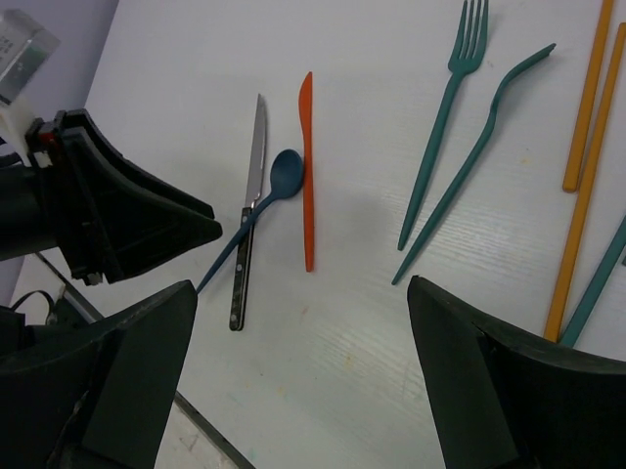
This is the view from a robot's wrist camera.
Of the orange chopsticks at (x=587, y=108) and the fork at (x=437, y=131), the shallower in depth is the orange chopsticks.
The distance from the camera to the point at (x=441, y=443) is 0.114m.
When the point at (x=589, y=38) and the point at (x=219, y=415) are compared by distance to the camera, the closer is the point at (x=589, y=38).
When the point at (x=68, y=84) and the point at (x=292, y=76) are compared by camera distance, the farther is the point at (x=68, y=84).
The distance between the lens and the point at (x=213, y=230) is 0.291m.
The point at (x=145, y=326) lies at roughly 0.104m from the camera.
